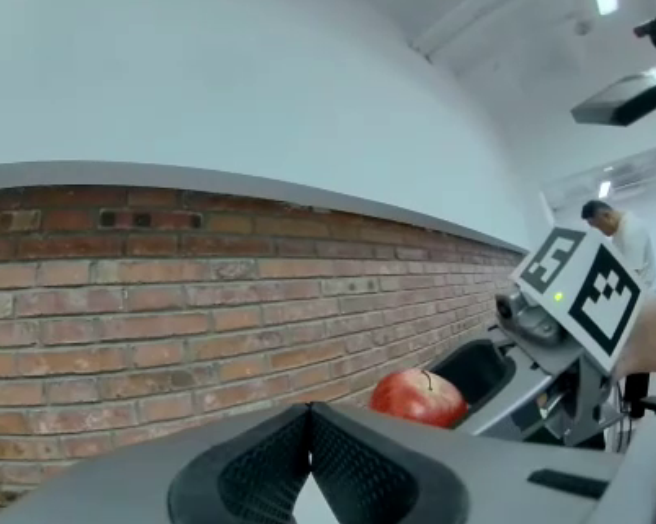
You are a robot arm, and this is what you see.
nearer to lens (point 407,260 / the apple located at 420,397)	the apple located at 420,397
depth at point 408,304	92.8 centimetres
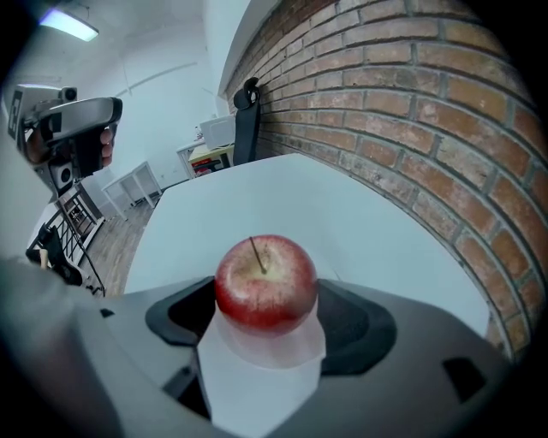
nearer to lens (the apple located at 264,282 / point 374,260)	the apple located at 264,282
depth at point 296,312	6.6 centimetres
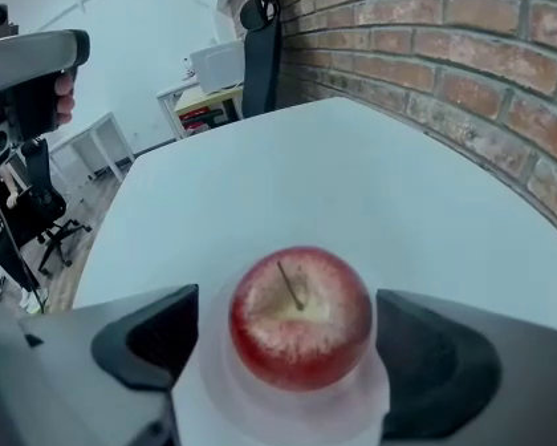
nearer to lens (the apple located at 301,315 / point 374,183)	the apple located at 301,315
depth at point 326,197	24.3 centimetres
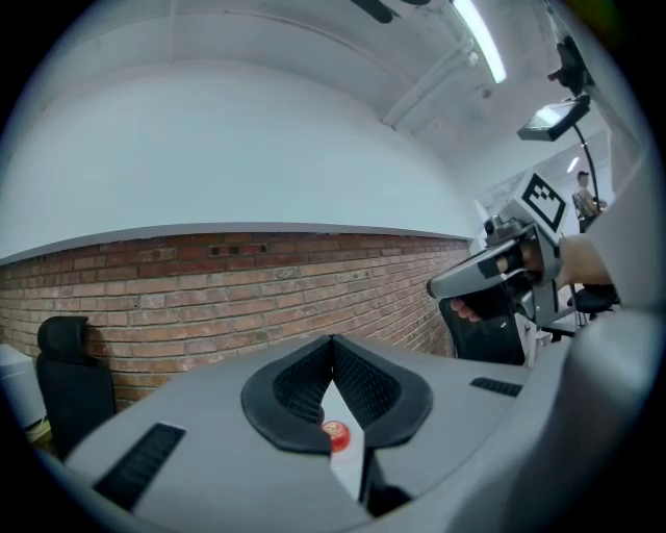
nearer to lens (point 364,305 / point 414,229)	point 364,305
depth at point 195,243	49.8 centimetres
